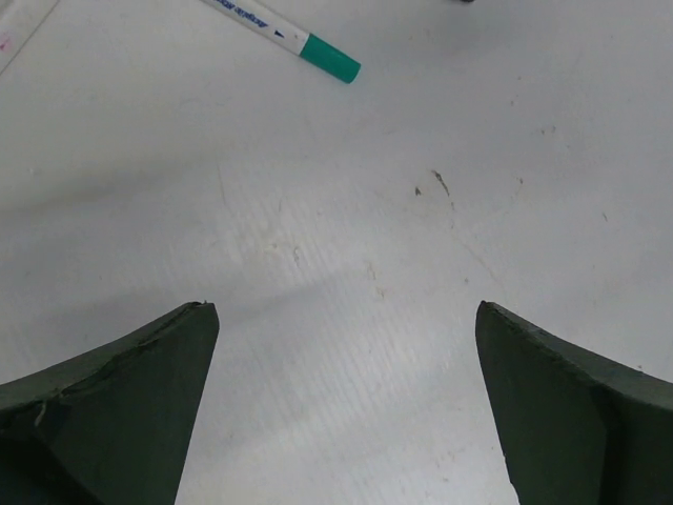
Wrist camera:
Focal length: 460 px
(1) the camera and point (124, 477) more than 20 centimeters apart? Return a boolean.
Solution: false
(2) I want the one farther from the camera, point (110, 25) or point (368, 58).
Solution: point (368, 58)
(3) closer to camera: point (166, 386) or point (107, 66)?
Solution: point (166, 386)
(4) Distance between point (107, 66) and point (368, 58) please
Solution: 12.9 centimeters
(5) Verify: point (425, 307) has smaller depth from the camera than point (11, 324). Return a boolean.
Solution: false
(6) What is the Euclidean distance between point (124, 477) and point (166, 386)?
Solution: 2.4 centimeters
